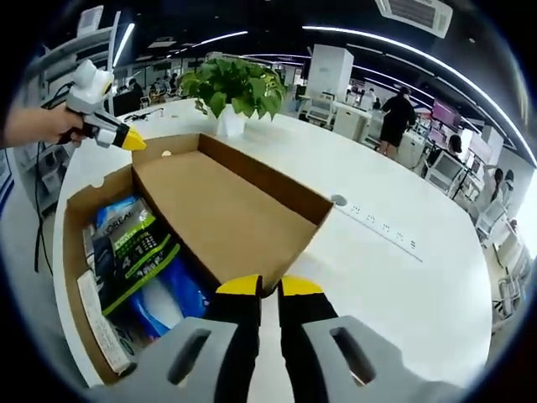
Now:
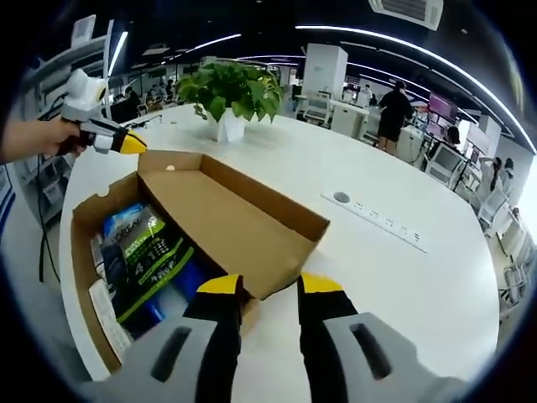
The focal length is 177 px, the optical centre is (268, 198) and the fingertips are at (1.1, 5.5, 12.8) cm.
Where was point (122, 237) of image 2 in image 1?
[113, 229]
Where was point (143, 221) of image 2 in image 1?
[135, 214]
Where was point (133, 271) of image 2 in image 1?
[121, 264]
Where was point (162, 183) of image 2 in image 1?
[155, 173]
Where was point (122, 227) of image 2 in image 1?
[114, 220]
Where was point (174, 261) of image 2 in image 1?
[161, 257]
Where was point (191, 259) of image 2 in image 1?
[177, 255]
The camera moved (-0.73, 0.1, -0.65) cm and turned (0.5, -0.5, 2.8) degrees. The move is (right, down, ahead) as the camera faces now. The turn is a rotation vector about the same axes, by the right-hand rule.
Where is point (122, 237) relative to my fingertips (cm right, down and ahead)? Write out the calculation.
In image 1: (113, 229)
Lens distortion: too large to triangulate
Estimated depth ≈ 18.4 cm
Right of the camera ≈ -21.0 cm
Down from the camera ≈ 5.5 cm
Offset = (right, down, depth) − fingertips = (-21.0, 5.5, 18.4) − (1.1, 5.5, 12.8) = (-22.1, 0.0, 5.6) cm
Is that point where the fingertips would close? no
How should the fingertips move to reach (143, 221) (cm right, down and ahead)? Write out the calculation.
In image 1: (135, 214)
Lens distortion: too large to triangulate
Estimated depth ≈ 20.6 cm
Right of the camera ≈ -17.9 cm
Down from the camera ≈ 3.3 cm
Offset = (right, down, depth) − fingertips = (-17.9, 3.3, 20.6) − (1.1, 5.5, 12.8) = (-19.0, -2.2, 7.8) cm
Is that point where the fingertips would close? no
